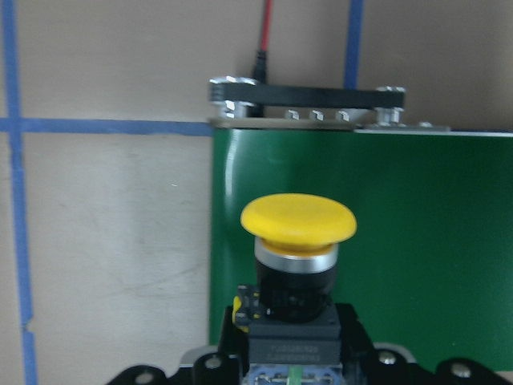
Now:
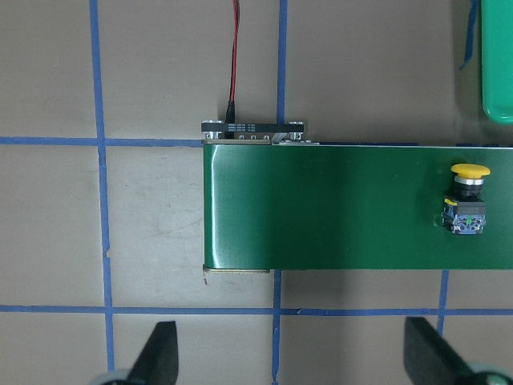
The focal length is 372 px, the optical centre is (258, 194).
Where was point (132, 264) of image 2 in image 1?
[75, 343]
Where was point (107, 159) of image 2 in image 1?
[26, 157]
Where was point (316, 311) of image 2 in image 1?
out of view
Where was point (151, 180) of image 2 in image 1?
[108, 194]
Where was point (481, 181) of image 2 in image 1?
out of view
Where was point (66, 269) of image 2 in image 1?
out of view
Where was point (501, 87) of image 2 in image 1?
out of view
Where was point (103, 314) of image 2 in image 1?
out of view
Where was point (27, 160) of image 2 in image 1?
out of view
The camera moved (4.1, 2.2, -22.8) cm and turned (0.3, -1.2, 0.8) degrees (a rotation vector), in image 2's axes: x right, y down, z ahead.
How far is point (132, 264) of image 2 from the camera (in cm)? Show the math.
In image 1: (75, 343)
Lens distortion: small
With the camera's turn undone = (75, 343) rotated by (-0.3, 1.2, -0.8) degrees = (86, 346)
Disparity in y = 346 - 264 = 82 px
Pixels from centre = 346 - 194 = 152 px
Depth = (focal length × move down - pixels from centre × move ahead) / disparity = (372 × 2.2 - 152 × (-22.8)) / 82 = (818.4 - (-3465.6)) / 82 = 4284 / 82 = 52.2 cm
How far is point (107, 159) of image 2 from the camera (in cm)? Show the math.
In image 1: (26, 157)
Lens distortion: small
With the camera's turn undone = (26, 157) rotated by (-0.3, 1.2, -0.8) degrees = (36, 163)
Disparity in x = 36 - 107 = -71 px
Pixels from centre = 36 - 258 = -222 px
Depth = (focal length × move right - pixels from centre × move ahead) / disparity = (372 × 4.1 - (-222) × (-22.8)) / (-71) = (1525.2 - 5061.6) / (-71) = -3536.4 / (-71) = 49.8 cm
